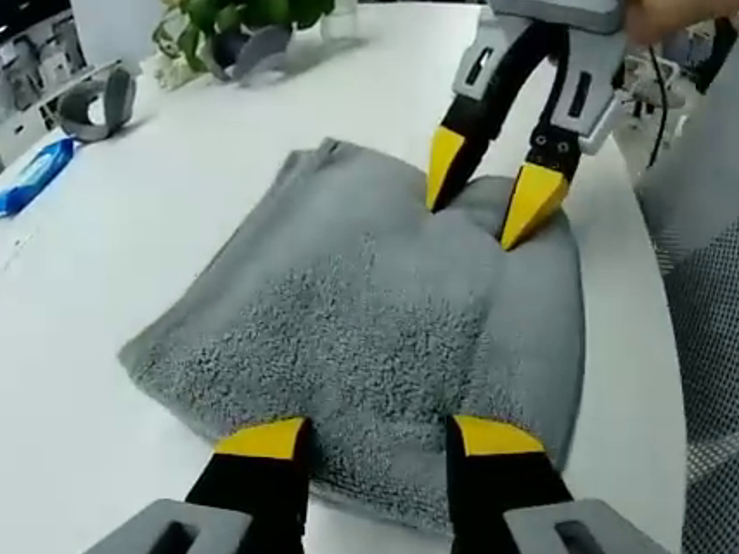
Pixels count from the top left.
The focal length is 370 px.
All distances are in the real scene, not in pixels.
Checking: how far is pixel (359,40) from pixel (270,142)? 19.4 in
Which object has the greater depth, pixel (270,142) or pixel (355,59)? pixel (355,59)
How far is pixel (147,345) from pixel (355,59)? 21.5 in
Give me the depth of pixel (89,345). 6.8 in
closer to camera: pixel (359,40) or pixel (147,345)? pixel (147,345)
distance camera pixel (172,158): 13.1 in
